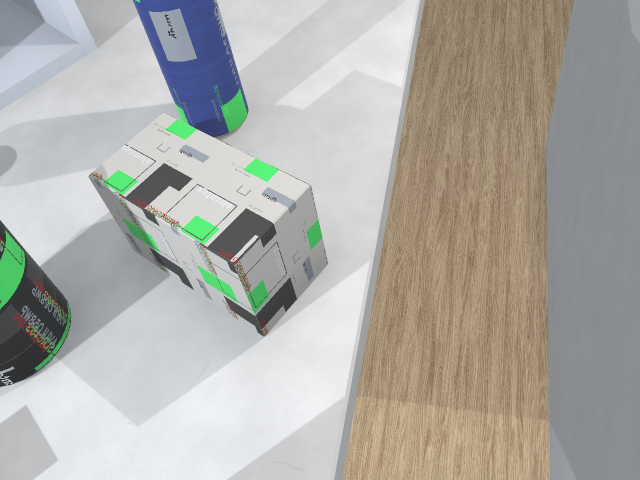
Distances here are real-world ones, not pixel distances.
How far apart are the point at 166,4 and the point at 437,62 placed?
1626 millimetres

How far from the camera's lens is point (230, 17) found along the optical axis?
1.970 feet

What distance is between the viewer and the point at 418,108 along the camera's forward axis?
71.29 inches

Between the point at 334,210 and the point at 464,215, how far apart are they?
3.841ft

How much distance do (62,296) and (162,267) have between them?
0.065 metres

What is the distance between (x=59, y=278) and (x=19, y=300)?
0.081 metres

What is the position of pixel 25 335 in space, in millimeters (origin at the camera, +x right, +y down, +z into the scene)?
(-169, 55, 369)

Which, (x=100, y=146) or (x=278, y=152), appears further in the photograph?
(x=100, y=146)

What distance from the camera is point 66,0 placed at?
55.5cm

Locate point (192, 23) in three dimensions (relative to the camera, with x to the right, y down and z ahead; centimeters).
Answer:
(-8.3, -14.1, 42.0)

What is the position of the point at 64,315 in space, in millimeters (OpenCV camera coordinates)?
(-160, 47, 401)

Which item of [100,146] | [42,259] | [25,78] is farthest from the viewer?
[25,78]

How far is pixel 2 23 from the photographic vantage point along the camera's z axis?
0.624 m

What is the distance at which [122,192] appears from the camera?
0.369 metres

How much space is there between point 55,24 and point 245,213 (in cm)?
37.5

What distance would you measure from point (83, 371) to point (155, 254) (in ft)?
0.273

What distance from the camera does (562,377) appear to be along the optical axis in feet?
3.667

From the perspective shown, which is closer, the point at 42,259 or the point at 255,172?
the point at 255,172

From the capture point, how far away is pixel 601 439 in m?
0.788

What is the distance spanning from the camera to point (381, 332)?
1.398 meters

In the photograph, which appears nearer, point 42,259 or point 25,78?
point 42,259

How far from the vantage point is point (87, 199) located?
48.0 cm

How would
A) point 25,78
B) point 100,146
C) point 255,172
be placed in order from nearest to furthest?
point 255,172
point 100,146
point 25,78
